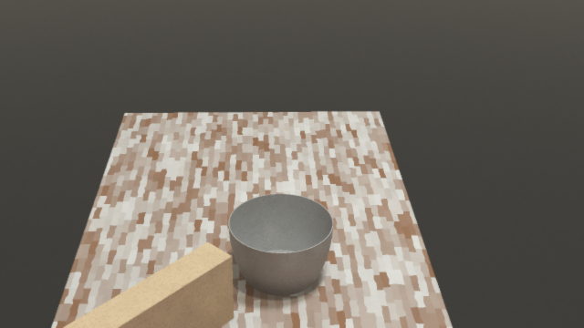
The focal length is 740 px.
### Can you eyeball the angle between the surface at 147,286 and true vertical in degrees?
90

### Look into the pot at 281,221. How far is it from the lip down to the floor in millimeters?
83

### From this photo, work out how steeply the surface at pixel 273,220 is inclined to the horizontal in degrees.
78

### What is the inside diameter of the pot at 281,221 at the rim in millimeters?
137

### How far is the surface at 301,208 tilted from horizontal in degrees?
86

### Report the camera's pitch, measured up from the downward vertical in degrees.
60

